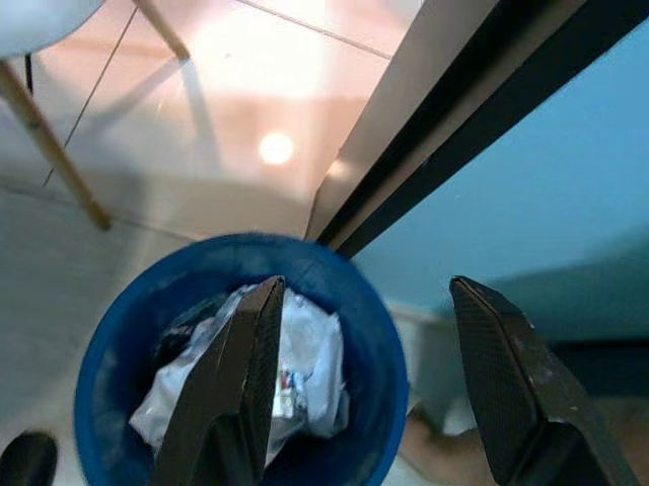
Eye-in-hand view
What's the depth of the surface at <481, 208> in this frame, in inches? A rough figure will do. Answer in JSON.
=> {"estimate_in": 12}
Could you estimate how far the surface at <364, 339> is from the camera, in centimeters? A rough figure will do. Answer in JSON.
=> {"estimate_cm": 45}
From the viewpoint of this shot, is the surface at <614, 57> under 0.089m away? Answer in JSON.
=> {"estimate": false}
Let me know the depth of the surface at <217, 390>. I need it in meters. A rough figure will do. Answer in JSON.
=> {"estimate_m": 0.07}
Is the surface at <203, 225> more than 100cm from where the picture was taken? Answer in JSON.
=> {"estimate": false}
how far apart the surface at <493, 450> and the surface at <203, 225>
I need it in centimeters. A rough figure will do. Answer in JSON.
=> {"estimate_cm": 66}
